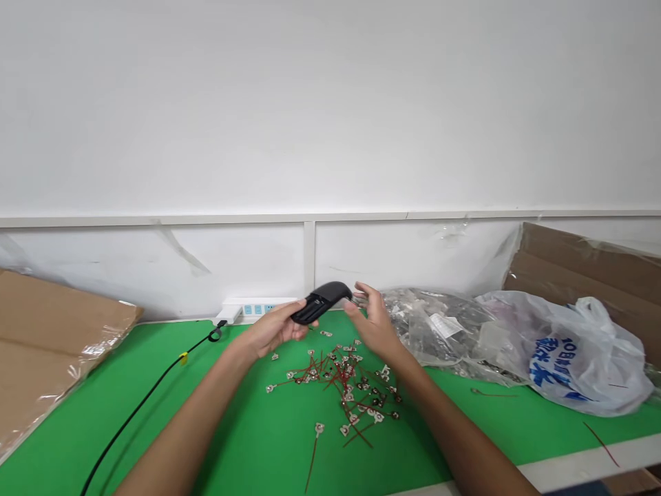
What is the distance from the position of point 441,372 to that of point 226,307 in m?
0.478

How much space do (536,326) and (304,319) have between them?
1.694ft

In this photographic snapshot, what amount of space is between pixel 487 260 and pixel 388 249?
0.331 meters

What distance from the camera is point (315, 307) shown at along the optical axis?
0.400m

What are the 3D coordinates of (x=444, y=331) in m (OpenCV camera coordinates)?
(0.234, 0.228, 0.457)

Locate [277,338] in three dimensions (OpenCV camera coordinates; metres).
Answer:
(-0.091, 0.204, 0.373)

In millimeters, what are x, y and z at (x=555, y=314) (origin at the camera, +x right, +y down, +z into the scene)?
(437, 173, 436)

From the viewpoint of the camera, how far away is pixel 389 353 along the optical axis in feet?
1.111

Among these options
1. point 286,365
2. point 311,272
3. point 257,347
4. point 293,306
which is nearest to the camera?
point 257,347

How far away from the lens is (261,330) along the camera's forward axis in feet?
1.084

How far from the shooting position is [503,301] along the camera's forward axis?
580 mm

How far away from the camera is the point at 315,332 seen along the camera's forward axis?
19.66 inches

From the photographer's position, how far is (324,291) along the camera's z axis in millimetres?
412

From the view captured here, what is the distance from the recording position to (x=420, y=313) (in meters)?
0.492

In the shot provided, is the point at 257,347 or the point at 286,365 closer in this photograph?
the point at 257,347

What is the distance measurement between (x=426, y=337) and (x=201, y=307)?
0.540 meters

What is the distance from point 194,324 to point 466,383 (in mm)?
580

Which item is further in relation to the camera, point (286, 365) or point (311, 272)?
point (311, 272)

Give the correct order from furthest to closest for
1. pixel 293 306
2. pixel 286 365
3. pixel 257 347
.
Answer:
pixel 286 365 > pixel 293 306 > pixel 257 347

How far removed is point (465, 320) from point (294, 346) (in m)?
0.392

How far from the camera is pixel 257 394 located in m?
0.361

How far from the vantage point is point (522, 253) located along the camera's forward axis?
0.633 m
